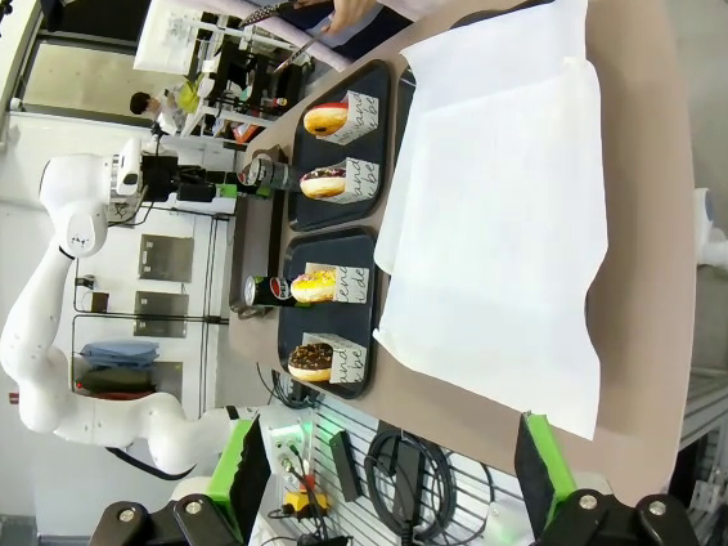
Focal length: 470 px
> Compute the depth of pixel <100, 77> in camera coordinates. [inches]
132.6 inches
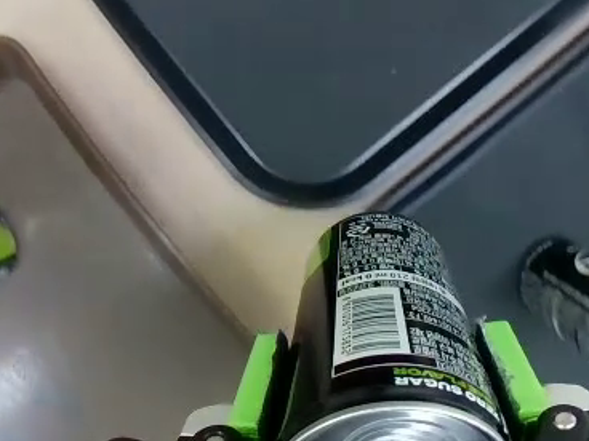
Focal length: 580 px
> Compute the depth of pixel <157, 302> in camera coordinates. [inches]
13.5 inches
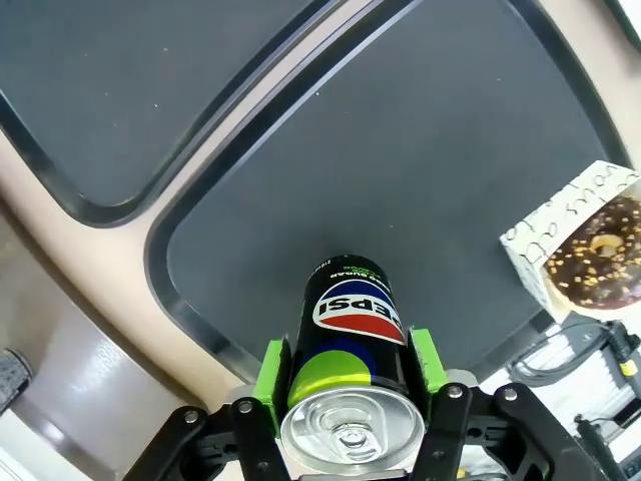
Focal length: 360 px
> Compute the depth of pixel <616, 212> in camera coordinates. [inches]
7.0 inches
